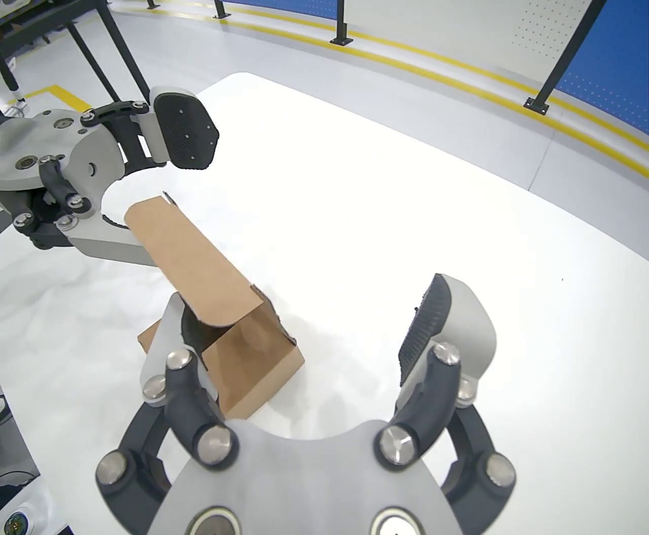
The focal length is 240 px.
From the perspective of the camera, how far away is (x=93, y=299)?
27.3 cm

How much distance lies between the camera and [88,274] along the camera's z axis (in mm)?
288

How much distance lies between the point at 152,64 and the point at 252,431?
9.531ft

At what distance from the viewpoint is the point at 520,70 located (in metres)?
1.369

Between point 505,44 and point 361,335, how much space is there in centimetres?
211.5

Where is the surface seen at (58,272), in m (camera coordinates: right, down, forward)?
(-0.326, 0.006, 0.291)

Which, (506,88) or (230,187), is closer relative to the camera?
(230,187)

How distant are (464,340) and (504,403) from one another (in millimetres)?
206

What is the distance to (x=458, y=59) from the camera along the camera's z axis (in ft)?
5.180

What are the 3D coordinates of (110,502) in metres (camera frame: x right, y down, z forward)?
(-0.053, 0.059, 0.057)

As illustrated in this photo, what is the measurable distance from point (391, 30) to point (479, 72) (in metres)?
0.732

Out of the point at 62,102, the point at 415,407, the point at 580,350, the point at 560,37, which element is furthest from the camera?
the point at 62,102

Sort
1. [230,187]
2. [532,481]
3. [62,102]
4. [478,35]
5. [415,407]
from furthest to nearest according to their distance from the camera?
[62,102]
[478,35]
[230,187]
[532,481]
[415,407]

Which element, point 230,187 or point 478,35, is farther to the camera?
point 478,35

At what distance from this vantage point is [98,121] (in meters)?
0.145

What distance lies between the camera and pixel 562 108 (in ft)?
4.467

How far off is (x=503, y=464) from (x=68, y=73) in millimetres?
3333

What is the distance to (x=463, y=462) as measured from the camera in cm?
7.1

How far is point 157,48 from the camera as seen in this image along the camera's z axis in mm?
2063

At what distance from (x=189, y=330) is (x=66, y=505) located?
0.259 m

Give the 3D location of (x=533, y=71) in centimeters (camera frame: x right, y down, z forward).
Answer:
(130.2, -119.0, 132.0)

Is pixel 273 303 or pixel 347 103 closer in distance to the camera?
pixel 273 303

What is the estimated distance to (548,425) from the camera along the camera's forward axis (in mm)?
205
